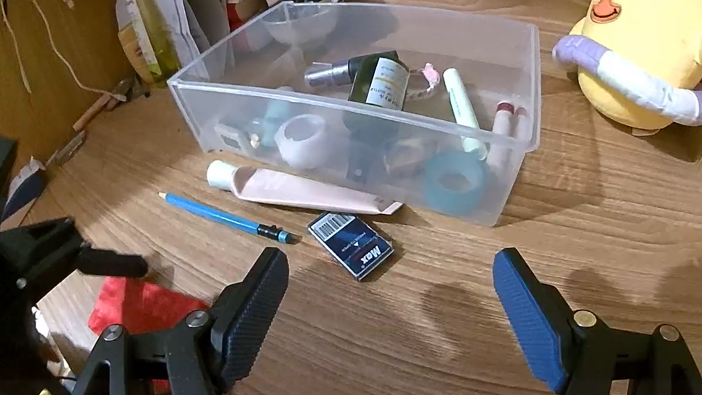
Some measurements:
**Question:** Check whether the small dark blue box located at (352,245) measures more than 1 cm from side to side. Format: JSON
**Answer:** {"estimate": true}

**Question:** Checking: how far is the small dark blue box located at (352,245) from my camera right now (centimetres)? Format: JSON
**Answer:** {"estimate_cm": 18.2}

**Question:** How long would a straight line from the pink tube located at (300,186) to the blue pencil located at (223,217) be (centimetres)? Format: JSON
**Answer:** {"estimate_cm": 6.0}

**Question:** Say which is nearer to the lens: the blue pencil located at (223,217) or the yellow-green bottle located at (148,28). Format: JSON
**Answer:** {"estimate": "blue pencil"}

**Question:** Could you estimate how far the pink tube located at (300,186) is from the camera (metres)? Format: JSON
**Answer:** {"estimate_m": 0.211}

